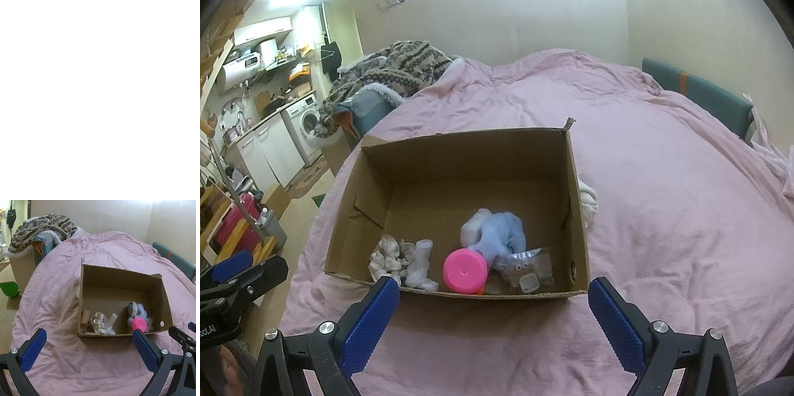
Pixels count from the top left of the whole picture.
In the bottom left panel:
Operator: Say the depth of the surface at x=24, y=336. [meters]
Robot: 0.243 m from the camera.
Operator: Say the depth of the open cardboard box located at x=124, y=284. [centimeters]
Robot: Roughly 35.2 cm.
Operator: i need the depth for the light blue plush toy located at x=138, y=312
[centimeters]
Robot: Estimated at 29.5 cm.
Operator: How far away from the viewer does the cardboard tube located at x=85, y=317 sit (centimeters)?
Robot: 29.1 cm from the camera.
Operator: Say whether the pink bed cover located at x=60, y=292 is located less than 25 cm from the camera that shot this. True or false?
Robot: False
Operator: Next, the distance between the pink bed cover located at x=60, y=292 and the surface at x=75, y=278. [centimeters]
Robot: About 11.2 cm, straight-line.
